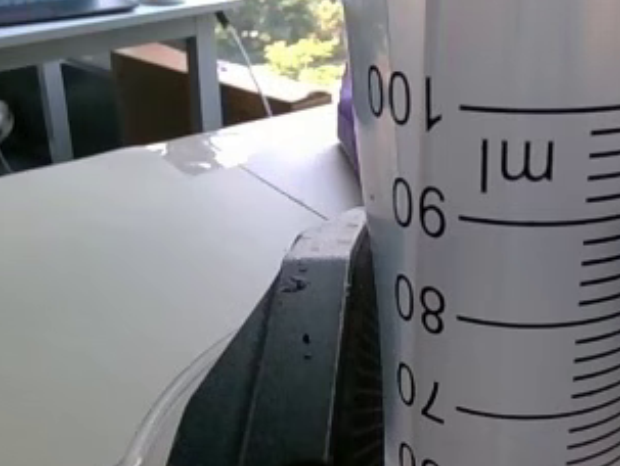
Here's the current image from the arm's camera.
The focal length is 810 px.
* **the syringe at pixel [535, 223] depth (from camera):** 0.068 m
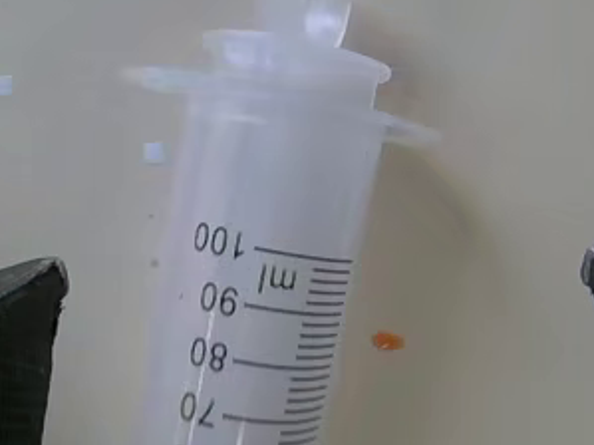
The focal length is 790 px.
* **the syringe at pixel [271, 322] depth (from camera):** 0.140 m
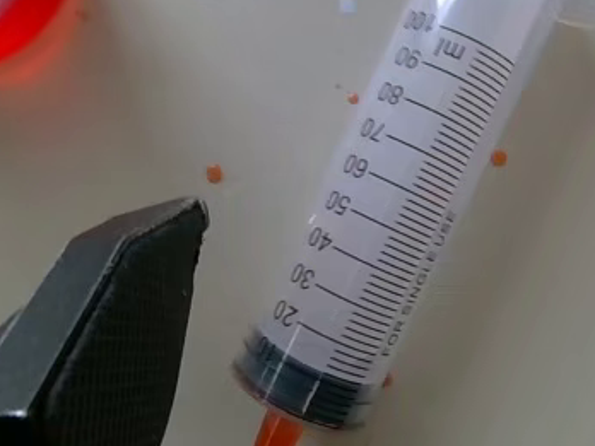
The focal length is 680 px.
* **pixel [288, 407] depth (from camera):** 0.167 m
